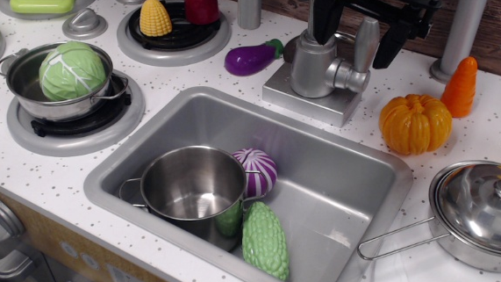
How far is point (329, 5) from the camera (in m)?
0.426
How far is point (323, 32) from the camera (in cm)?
44.7
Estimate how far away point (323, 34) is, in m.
0.449
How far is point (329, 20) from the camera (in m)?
0.444
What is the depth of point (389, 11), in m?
0.411
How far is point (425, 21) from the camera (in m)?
0.399
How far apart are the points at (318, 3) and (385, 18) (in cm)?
5.5
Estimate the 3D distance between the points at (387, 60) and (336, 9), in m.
0.062
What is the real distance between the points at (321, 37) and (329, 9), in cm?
2.8
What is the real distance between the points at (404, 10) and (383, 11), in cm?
1.7
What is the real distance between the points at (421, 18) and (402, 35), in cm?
1.8
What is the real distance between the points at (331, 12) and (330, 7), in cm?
0.9
